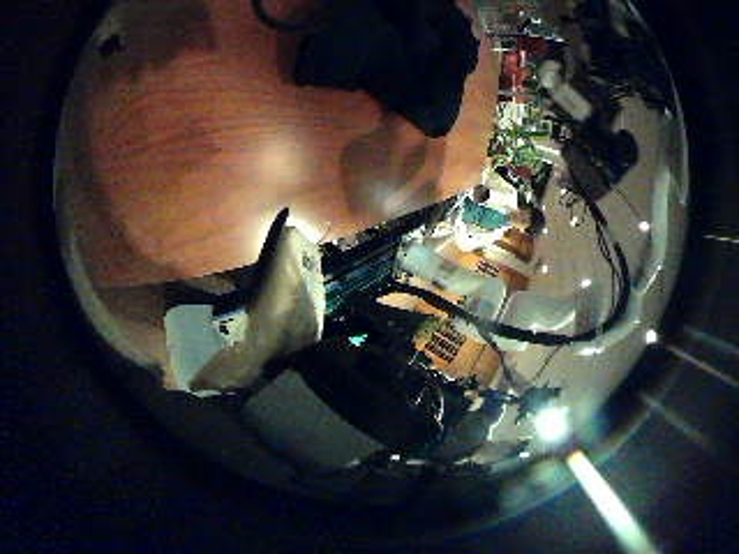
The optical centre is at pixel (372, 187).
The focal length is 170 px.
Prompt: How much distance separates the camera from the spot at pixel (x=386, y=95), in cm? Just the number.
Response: 19.0

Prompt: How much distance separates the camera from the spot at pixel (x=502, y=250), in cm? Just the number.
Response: 421.4

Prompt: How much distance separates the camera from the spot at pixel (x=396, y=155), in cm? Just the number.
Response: 26.5

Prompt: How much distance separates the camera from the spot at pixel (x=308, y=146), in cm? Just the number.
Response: 16.2

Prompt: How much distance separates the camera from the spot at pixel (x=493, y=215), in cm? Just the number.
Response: 110.8

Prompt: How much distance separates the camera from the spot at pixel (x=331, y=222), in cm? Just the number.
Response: 21.4

